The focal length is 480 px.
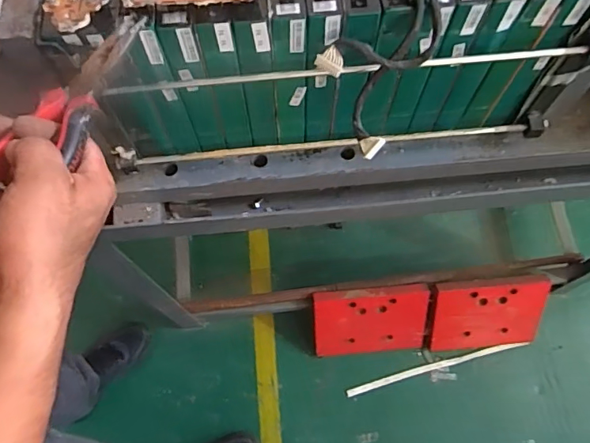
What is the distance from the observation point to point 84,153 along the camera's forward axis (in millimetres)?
335

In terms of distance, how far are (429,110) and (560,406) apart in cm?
97.3

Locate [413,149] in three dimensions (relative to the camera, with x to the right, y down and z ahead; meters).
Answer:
(0.145, -0.088, 0.590)

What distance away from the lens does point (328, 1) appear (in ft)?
1.321

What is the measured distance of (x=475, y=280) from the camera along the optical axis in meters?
1.117

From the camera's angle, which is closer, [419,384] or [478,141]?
[478,141]

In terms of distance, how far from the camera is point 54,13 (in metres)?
0.380

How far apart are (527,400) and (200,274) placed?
0.880m

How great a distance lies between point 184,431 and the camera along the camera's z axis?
1124mm

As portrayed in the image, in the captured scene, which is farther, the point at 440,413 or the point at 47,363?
the point at 440,413

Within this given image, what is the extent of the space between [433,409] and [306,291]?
0.420m

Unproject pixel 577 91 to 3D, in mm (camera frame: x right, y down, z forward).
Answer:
(350, -161, 595)

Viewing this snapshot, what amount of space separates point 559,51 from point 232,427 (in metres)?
1.028

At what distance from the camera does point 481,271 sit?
3.727ft

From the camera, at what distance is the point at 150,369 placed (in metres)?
1.233

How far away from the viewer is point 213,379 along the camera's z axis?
1.216m

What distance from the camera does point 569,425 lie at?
1166 mm

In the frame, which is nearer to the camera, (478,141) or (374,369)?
(478,141)

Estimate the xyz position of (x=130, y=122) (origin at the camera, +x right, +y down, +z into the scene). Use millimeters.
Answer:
(-195, -117, 569)

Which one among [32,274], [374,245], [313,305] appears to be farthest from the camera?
[374,245]

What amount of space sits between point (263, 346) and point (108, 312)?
1.340 ft

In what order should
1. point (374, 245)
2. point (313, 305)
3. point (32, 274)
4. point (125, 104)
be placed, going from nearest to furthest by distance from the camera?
point (32, 274) < point (125, 104) < point (313, 305) < point (374, 245)

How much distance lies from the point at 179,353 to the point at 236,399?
201 mm
